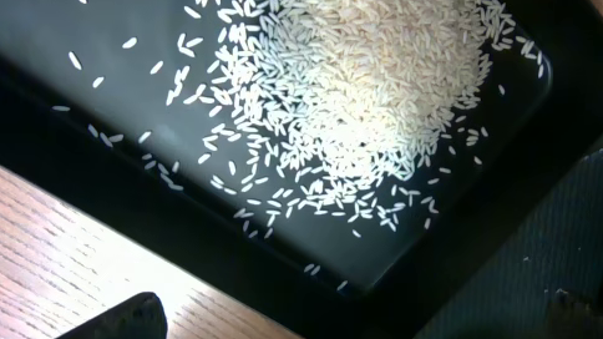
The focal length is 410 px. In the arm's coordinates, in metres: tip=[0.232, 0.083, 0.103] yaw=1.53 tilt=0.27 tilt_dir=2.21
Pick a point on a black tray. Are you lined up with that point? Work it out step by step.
Black tray: pixel (23, 20)
Going straight down, the gripper lands at: (308, 173)
Gap right in the picture: about -0.111 m
Gap up in the picture: about 0.069 m
Picture right, in the arm's axes = (cos(yaw), sin(yaw)) = (cos(1.53), sin(1.53)) = (0.041, 0.999)
Picture up, in the arm's axes = (-sin(yaw), cos(yaw)) = (-0.999, 0.041)
Move = gap right * picture right + gap up * picture up = -0.111 * (0.041, 0.999) + 0.069 * (-0.999, 0.041) = (-0.073, -0.108) m
Target = tip + move = (0.232, 0.083) + (-0.073, -0.108) = (0.159, -0.025) m
Distance to move = sqrt((-0.073)^2 + (-0.108)^2) = 0.130 m
Lined up (within 0.02 m)? 0.130 >= 0.02, so no
